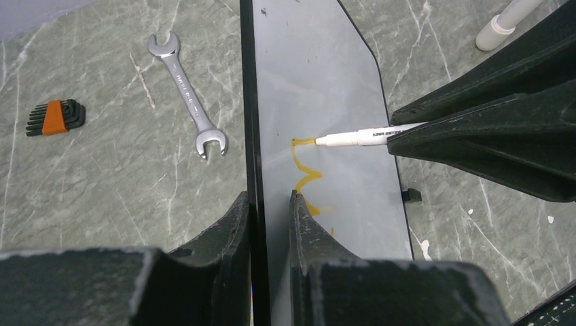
How long would a straight line from point 333,212 to point 461,128 be? Report lengths in mm. Use a full sentence.

Measured in 3D, the distance from point 333,212 to point 461,128 is 91 millimeters.

Estimate the distance that separates point 184,62 and point 66,13. Report lengths in mm. Use a full sentence.

The straight-line distance between point 184,62 and point 66,13 is 216 millimeters.

What's the distance from my viewpoint to point 461,128? Report lengths in mm. Use a full sentence.

The range from the camera to point 461,128 is 120 millimeters.

Which one is deeper in the image, point 100,166 or point 333,212? Use a full sentence.

Of point 333,212 and point 100,166, the one with the larger depth is point 100,166.

Point 184,62 or point 314,146: which one is farther away from the camera? Use a full sentence.

Ranking point 184,62 and point 314,146 by depth, the farther comes out as point 184,62.

Please give distance of point 216,187 from point 100,166. Report lengths in mm. Tell me briefly.

Straight-line distance, point 216,187 to point 100,166: 165 millimeters.

From this vantage point, how far off is point 66,13? Report lengths in mm. Use a full sentence.

The camera sees point 66,13 at a depth of 465 millimeters.

